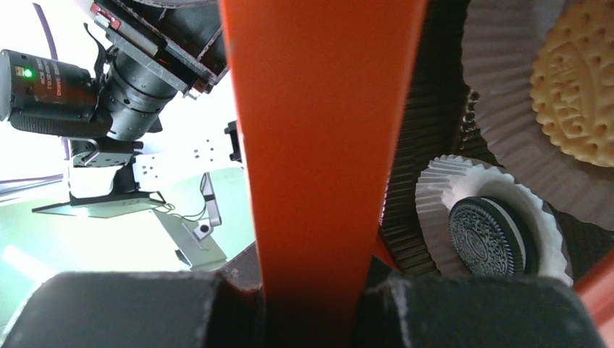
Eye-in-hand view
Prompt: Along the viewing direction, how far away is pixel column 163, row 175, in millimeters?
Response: Approximately 548 millimeters.

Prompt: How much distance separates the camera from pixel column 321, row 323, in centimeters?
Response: About 7.5 centimeters.

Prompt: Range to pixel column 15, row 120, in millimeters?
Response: 235 millimeters or so.

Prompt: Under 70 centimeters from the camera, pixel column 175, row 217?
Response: No.

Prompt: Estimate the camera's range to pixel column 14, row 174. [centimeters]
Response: Around 80.5 centimeters.

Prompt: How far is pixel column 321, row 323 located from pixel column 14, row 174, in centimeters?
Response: That's roughly 106.2 centimeters.

